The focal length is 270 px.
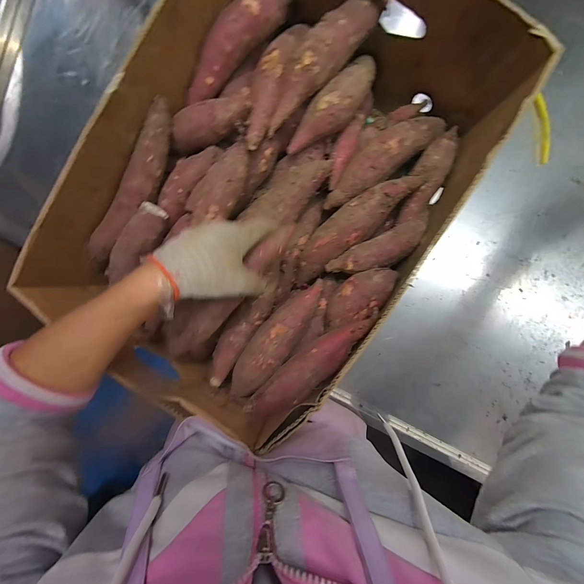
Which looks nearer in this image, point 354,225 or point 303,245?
point 354,225

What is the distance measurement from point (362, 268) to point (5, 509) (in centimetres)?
37.8

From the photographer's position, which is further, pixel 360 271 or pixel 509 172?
pixel 509 172

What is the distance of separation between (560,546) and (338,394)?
33.6 centimetres

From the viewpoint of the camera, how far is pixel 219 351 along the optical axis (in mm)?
372

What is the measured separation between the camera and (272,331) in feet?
1.152

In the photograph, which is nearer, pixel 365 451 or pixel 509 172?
pixel 365 451

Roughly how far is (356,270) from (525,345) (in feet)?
1.174

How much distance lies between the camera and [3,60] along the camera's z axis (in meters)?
0.496

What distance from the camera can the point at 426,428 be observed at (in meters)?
0.489

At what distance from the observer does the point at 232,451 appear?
0.901 ft

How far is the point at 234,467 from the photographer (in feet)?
0.715

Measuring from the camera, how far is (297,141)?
1.223 ft

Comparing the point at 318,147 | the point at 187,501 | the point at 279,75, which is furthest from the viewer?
the point at 318,147

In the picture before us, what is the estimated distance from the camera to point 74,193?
0.316m

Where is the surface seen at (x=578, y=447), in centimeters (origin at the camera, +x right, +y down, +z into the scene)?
(25.5, 13.8, 24.3)

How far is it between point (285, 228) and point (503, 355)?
450mm

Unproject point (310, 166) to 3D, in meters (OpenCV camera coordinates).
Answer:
(0.025, -0.168, 0.367)

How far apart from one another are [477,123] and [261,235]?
319 millimetres

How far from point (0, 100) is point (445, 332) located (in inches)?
36.58

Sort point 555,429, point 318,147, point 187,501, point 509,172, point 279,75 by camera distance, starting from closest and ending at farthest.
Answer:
point 187,501, point 555,429, point 279,75, point 318,147, point 509,172

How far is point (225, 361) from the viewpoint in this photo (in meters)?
0.370

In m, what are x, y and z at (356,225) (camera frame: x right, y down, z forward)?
(0.085, -0.088, 0.360)
